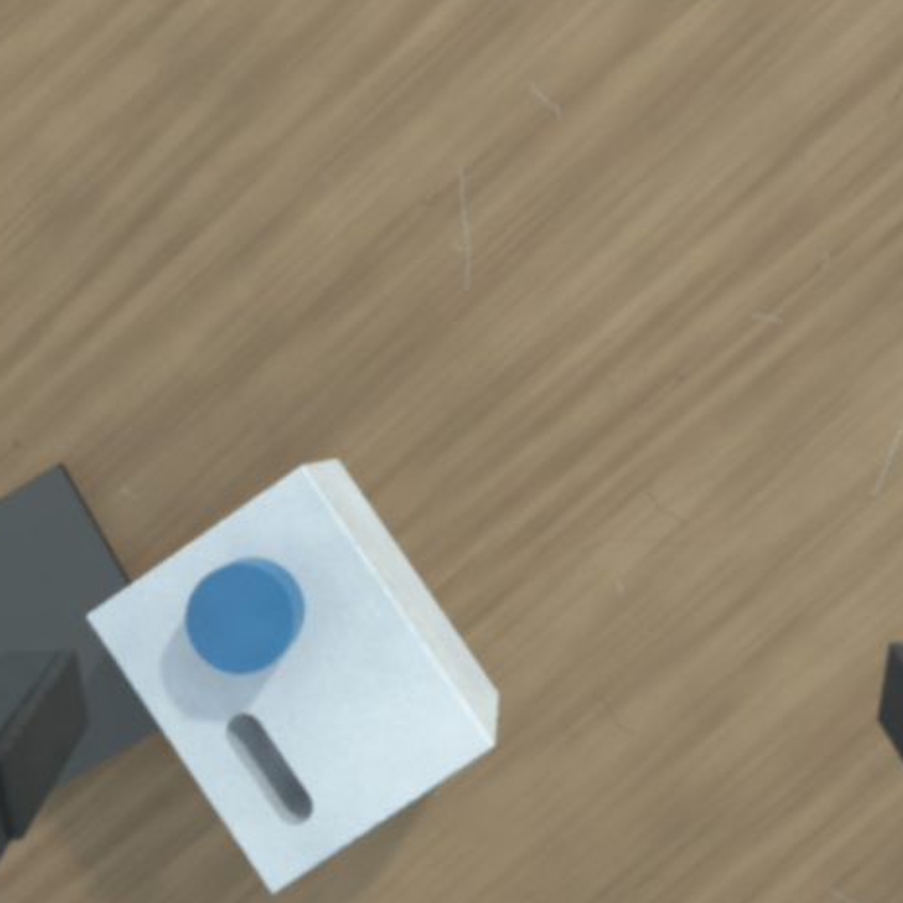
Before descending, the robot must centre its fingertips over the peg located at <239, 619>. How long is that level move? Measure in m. 0.05
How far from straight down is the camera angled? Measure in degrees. 4
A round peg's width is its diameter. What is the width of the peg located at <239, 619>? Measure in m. 0.02
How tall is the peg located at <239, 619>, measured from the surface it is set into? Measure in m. 0.01
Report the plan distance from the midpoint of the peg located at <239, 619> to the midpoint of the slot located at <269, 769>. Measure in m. 0.03
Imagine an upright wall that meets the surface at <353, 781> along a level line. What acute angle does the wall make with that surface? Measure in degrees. 90
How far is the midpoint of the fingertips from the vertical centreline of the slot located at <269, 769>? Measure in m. 0.06
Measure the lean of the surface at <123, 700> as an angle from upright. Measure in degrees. 90
